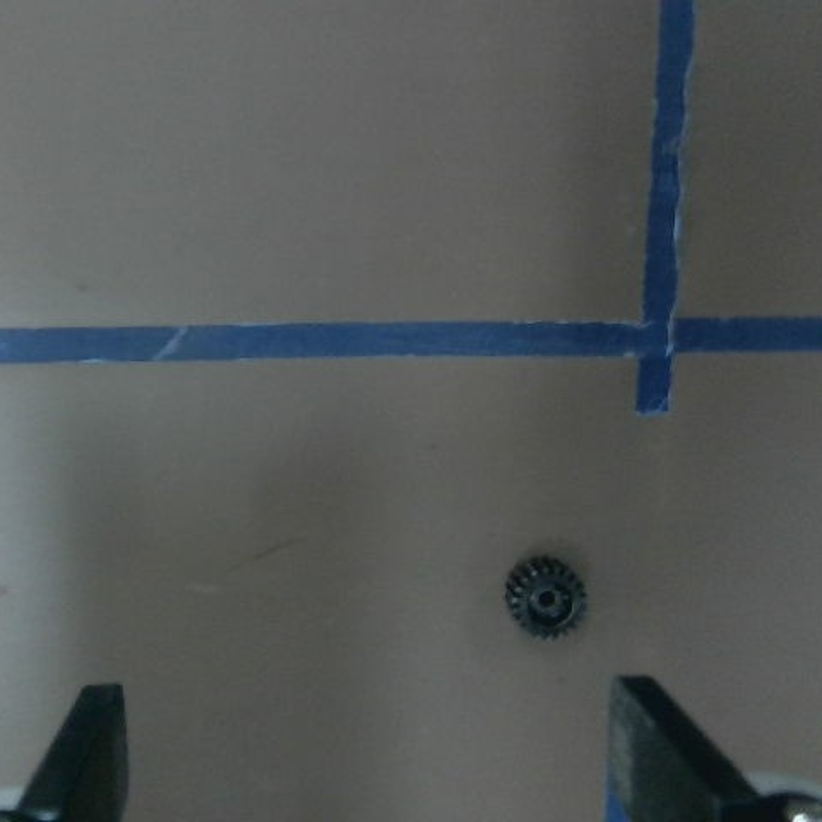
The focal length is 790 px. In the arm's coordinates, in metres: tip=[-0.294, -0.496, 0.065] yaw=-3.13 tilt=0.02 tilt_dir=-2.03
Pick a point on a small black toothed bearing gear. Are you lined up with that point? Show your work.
Small black toothed bearing gear: pixel (547, 598)
Spot straight below the gripper: (340, 583)
Error right in the image ≈ 0.062 m
Error up in the image ≈ -0.006 m
Image right, in the arm's axes = (cos(yaw), sin(yaw)) = (cos(-3.13), sin(-3.13)) = (-1.000, -0.012)
Image up, in the arm's axes = (-sin(yaw), cos(yaw)) = (0.012, -1.000)
Move = error right · image right + error up · image up = 0.062 · (-1.000, -0.012) + (-0.006) · (0.012, -1.000) = (-0.062, 0.005) m
Goal = tip + move = (-0.294, -0.496) + (-0.062, 0.005) = (-0.356, -0.491) m
Length of the move = √((-0.062)² + 0.005²) = 0.062 m
Lined up (within 0.02 m)? 0.062 ≥ 0.02, so no
